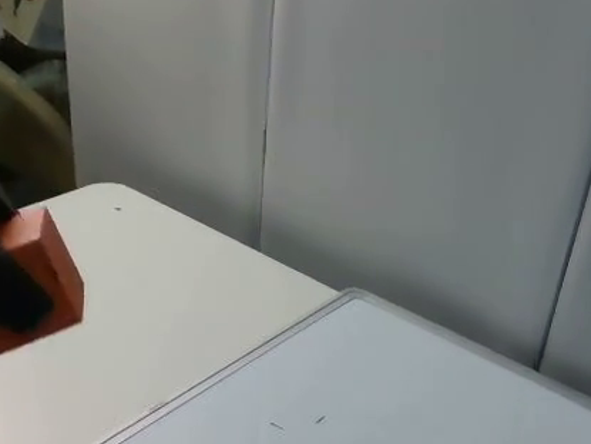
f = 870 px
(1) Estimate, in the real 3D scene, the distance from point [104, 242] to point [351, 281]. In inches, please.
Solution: 11.9 inches.
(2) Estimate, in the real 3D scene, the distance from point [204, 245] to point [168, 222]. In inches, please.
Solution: 2.9 inches.
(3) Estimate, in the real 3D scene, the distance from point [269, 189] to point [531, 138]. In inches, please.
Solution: 14.4 inches.
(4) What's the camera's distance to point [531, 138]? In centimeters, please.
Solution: 82.2 centimeters.
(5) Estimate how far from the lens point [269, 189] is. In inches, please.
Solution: 42.9 inches.
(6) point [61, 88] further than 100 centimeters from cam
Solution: Yes.
